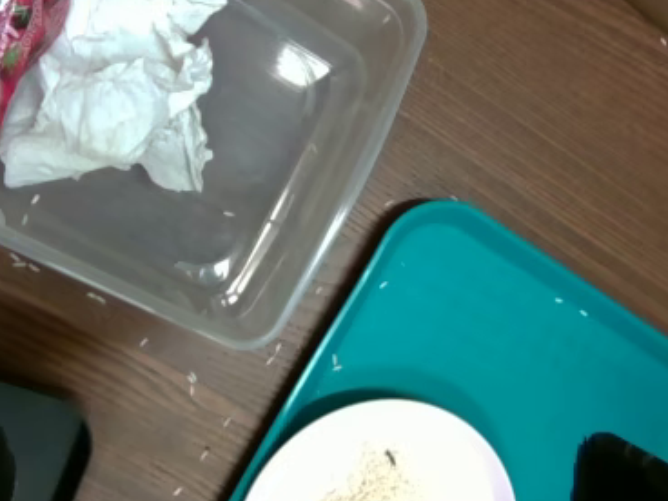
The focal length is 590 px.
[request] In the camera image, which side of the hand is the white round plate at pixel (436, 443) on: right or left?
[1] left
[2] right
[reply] 2
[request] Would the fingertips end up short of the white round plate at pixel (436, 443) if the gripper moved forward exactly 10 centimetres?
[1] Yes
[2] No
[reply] 1
